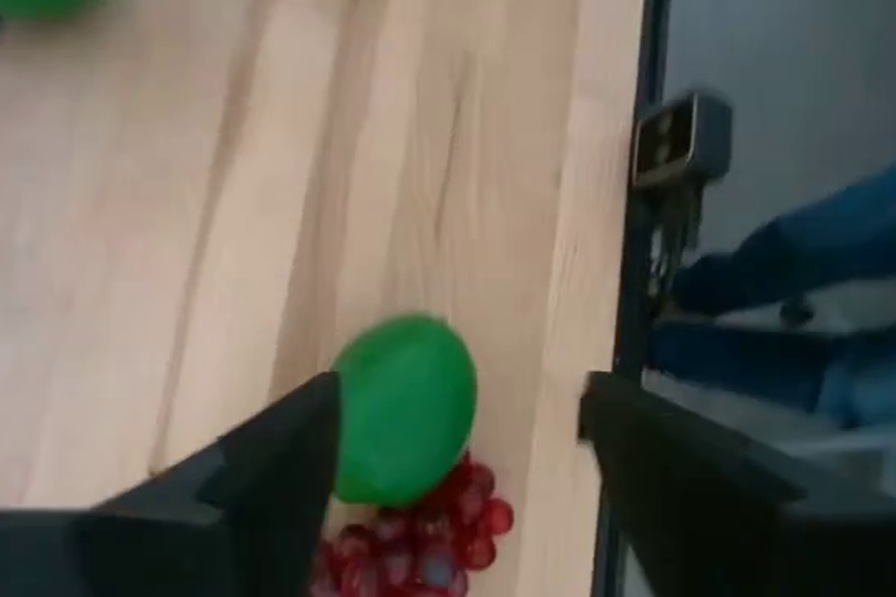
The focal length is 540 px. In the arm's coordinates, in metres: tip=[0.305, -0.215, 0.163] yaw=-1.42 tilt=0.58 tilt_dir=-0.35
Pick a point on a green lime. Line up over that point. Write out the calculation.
Green lime: at (405, 367)
Spot straight below the gripper: (355, 391)
Gap right in the picture ≈ 0.021 m
Gap up in the picture ≈ 0.010 m
Picture right, in the arm's axes = (cos(yaw), sin(yaw)) = (cos(-1.42), sin(-1.42)) = (0.150, -0.989)
Picture up, in the arm's axes = (-sin(yaw), cos(yaw)) = (0.989, 0.150)
Move = gap right × picture right + gap up × picture up = 0.021 × (0.150, -0.989) + 0.010 × (0.989, 0.150) = (0.013, -0.019) m
New position = tip + move = (0.305, -0.215) + (0.013, -0.019) = (0.318, -0.234) m
Length of the move = √(0.013² + (-0.019)²) = 0.023 m
Lined up already (within 0.02 m)? 0.023 ≥ 0.02, so no
